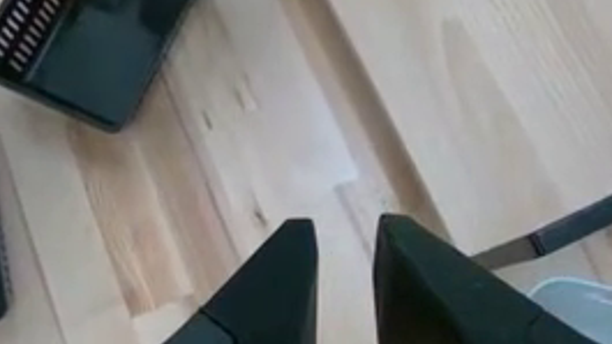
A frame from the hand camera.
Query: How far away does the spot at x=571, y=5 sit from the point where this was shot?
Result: 19.6 in
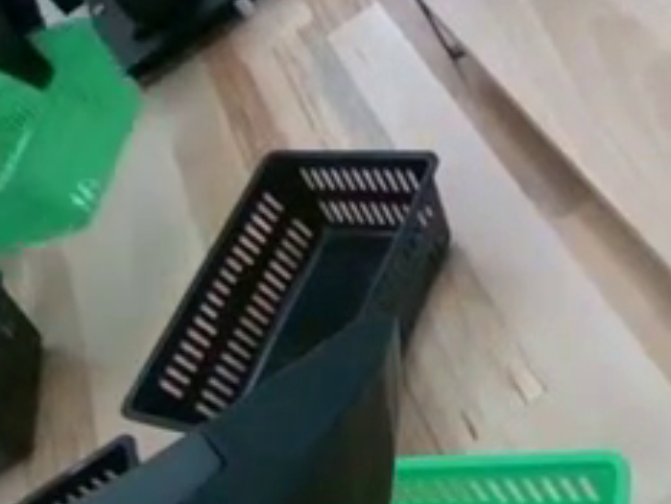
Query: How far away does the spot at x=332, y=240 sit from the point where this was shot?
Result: 20.8 in
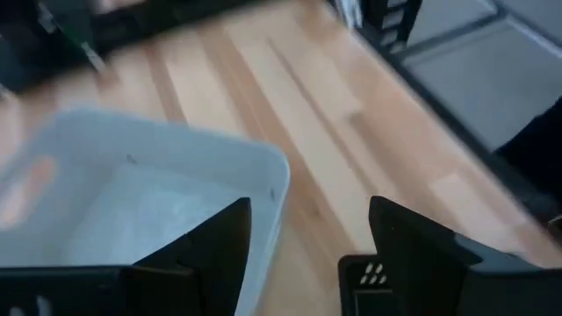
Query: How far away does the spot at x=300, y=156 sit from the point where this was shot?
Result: 11.1 in
